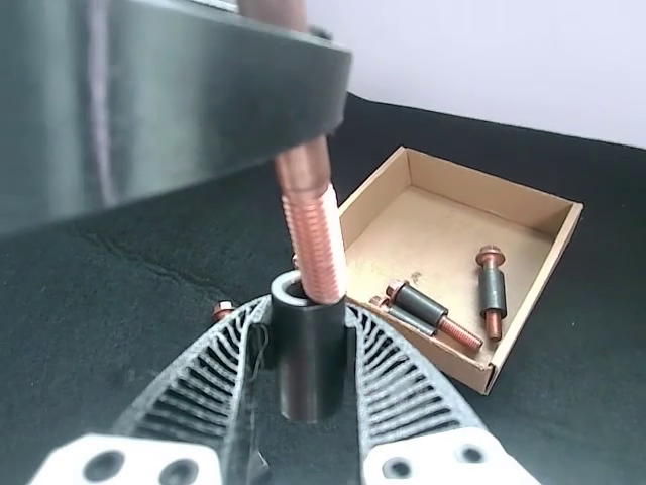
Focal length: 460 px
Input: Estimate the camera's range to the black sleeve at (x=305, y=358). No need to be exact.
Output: 119 mm
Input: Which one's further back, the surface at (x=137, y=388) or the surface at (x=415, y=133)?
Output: the surface at (x=415, y=133)
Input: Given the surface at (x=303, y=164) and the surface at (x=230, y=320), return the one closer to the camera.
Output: the surface at (x=303, y=164)
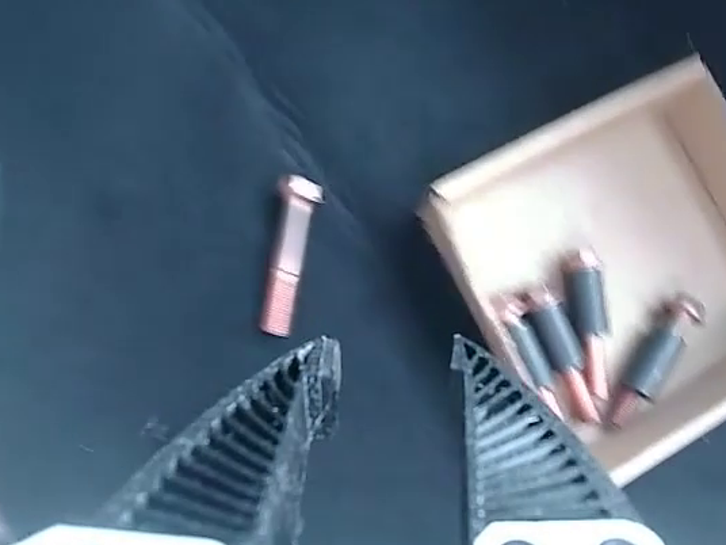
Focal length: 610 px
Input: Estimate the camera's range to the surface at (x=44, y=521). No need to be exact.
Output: 286 mm
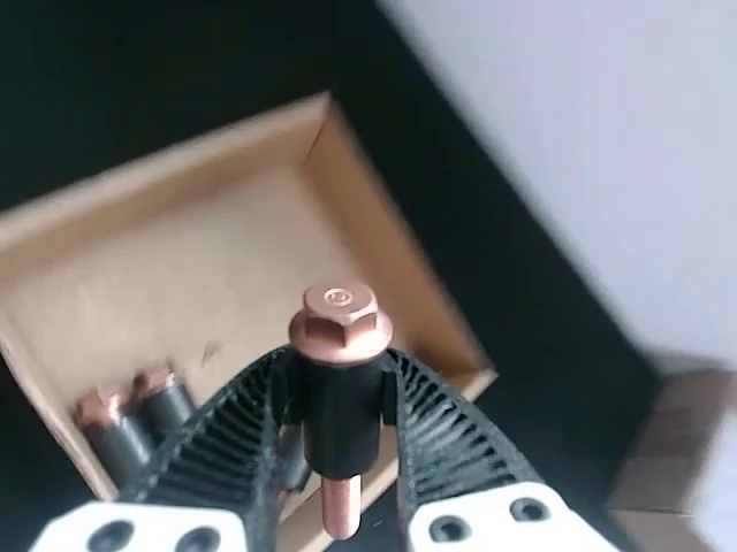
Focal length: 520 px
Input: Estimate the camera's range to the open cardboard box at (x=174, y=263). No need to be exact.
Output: 235 mm
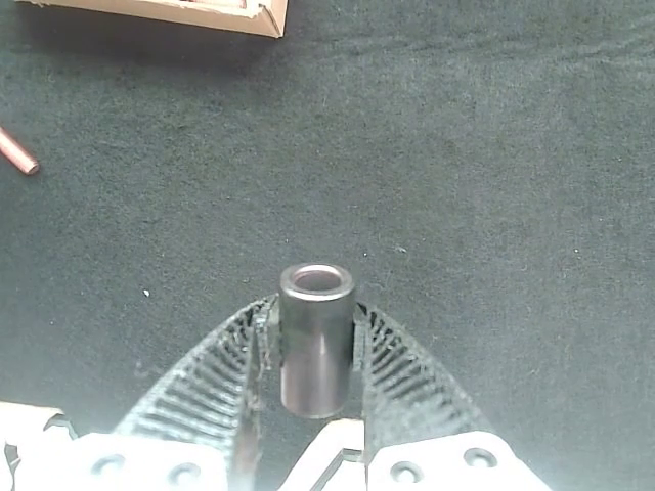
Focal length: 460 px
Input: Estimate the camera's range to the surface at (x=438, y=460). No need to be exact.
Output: 76 mm
